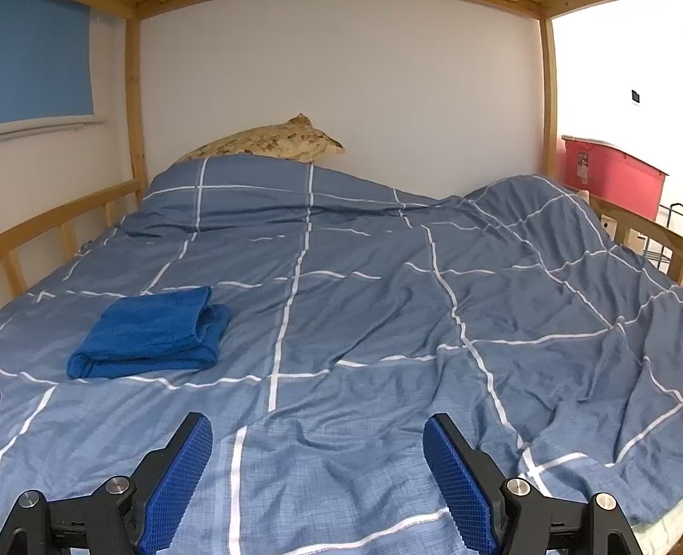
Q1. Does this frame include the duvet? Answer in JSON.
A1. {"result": true}

